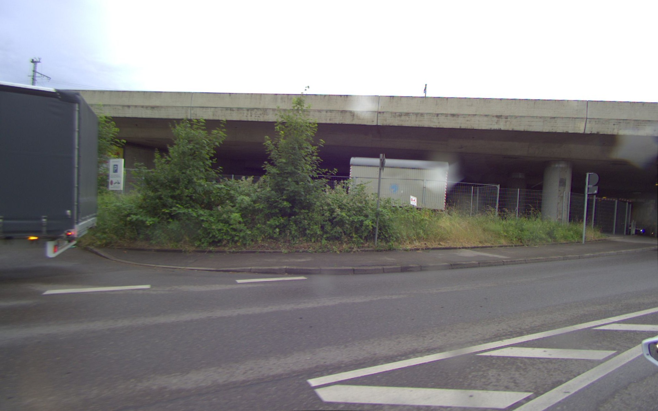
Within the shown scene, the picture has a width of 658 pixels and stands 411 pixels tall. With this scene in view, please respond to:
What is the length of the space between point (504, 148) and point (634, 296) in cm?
1764

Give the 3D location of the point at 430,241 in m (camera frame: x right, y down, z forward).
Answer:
(3.34, 1.10, 11.41)

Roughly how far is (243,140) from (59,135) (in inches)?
798

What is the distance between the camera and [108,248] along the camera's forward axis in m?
9.08

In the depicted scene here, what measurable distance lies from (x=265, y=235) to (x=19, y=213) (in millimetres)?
5414

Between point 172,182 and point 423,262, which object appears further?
point 172,182

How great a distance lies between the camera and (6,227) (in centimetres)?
563

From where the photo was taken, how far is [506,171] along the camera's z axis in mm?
30156

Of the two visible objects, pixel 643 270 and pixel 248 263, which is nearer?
pixel 248 263

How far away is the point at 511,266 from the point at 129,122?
27886mm

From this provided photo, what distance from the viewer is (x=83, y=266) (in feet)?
22.9

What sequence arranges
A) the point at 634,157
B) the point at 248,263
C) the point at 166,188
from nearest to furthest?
the point at 248,263 < the point at 166,188 < the point at 634,157

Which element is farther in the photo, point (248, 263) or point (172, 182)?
point (172, 182)

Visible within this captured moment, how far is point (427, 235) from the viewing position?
11.8 m

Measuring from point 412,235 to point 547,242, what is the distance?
21.6 ft

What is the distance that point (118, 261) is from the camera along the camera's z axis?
7991 millimetres

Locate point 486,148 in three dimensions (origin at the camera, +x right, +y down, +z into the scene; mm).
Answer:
(10146, -3767, 22026)

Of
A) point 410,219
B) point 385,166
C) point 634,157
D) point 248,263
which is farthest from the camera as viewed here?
point 634,157

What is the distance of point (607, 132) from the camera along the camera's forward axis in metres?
18.6

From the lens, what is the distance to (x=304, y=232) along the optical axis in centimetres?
1013

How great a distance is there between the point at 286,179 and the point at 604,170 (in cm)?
2777

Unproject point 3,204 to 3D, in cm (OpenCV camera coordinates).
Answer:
(-537, -5, 552)

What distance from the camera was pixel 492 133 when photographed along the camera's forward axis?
21.3 m
